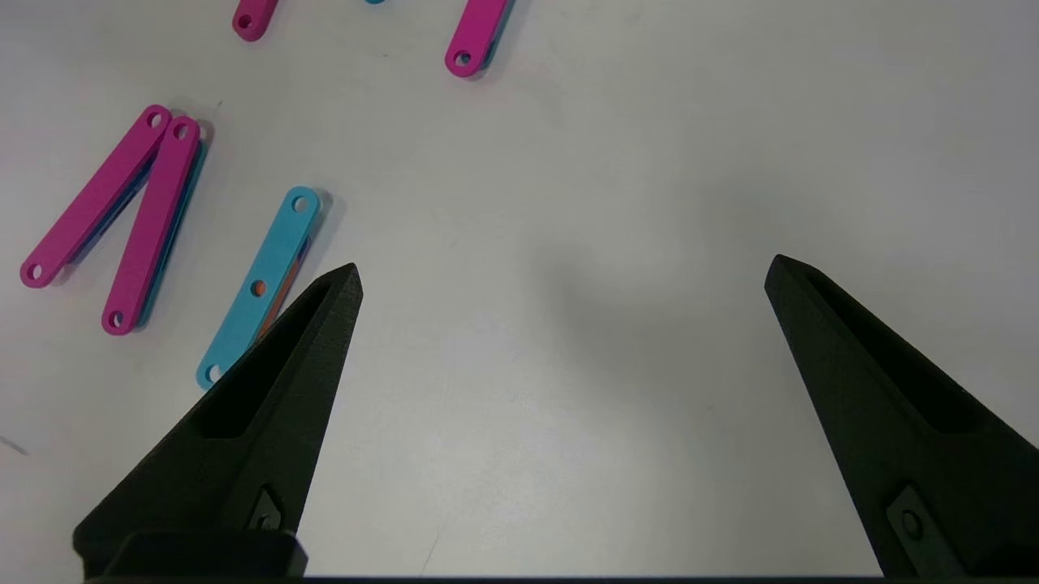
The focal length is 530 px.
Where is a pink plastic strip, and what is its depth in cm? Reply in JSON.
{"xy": [178, 147], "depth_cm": 29.8}
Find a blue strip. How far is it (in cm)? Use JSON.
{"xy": [282, 246], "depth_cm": 28.0}
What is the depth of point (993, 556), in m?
0.065
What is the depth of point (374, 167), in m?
0.291
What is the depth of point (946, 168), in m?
0.247
